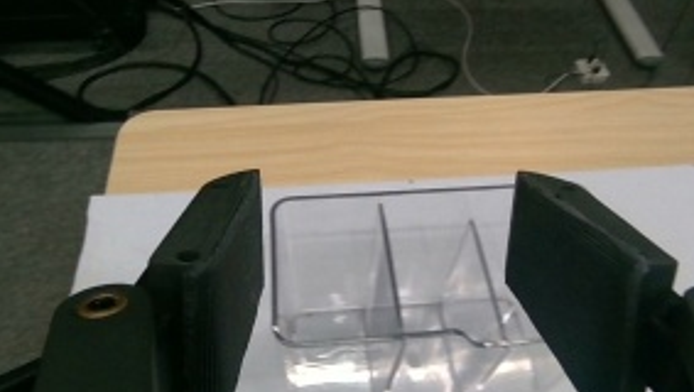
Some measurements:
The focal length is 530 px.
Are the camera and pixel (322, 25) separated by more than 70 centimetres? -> yep
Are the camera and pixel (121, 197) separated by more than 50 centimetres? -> nope
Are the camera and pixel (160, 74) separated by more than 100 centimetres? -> yep
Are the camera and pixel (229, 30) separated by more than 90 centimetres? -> yep
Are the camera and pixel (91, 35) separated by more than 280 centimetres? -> nope
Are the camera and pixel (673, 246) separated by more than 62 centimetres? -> nope
